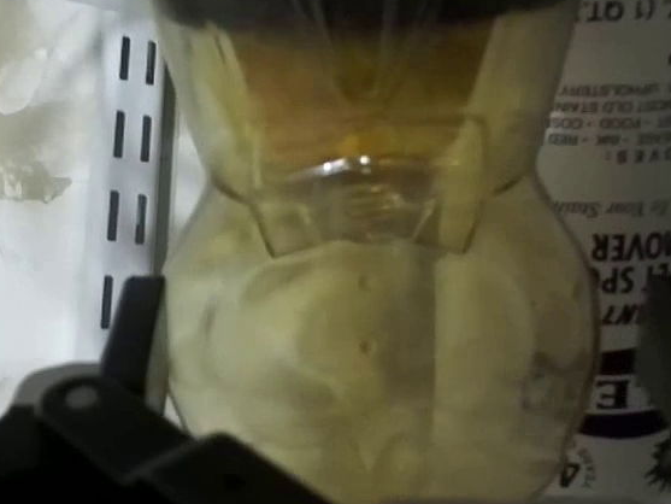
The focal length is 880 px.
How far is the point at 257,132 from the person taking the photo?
155 millimetres

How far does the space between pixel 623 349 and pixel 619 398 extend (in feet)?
0.050

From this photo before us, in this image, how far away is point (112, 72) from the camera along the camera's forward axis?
328 millimetres

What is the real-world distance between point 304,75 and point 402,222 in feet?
0.101

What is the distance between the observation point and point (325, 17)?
0.479 feet

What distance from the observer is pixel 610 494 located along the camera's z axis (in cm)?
27.1

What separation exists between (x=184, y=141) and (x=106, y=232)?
58 mm

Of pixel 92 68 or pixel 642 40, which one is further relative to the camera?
pixel 92 68

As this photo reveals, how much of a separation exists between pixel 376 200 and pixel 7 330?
0.197 m

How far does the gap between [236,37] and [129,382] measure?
63 millimetres

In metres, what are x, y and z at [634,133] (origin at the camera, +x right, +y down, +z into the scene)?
(0.076, -0.031, 0.236)

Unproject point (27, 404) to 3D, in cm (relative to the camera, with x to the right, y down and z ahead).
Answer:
(-4.3, 2.1, 12.0)

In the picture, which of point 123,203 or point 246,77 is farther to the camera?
point 123,203

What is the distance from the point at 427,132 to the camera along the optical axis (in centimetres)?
15.5

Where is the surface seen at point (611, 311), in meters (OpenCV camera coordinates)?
(0.074, 0.016, 0.250)

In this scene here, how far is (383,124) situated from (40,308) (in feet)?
0.650

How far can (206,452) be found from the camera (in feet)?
0.319

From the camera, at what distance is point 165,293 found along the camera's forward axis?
0.498 feet

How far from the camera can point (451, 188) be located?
0.158 meters

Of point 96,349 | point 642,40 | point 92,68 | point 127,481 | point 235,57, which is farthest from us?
point 92,68

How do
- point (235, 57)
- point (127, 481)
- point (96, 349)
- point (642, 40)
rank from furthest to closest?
point (96, 349) → point (642, 40) → point (235, 57) → point (127, 481)

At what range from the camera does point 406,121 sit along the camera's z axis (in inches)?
6.04

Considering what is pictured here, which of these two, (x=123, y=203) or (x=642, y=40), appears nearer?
(x=642, y=40)
